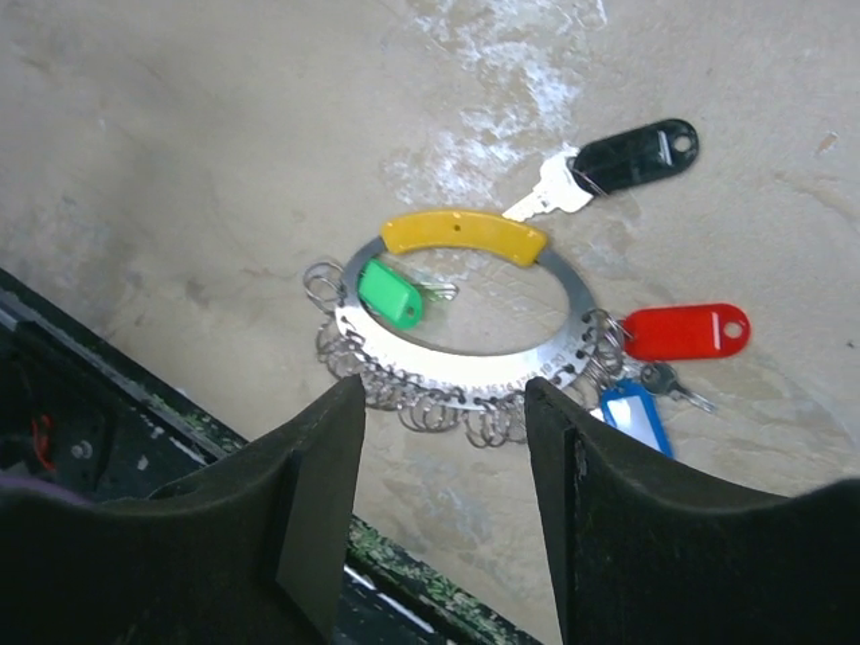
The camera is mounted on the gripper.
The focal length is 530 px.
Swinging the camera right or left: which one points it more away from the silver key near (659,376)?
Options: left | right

left

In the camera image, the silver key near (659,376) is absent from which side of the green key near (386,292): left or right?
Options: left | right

left

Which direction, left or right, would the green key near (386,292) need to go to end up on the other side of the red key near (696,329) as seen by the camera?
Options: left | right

right

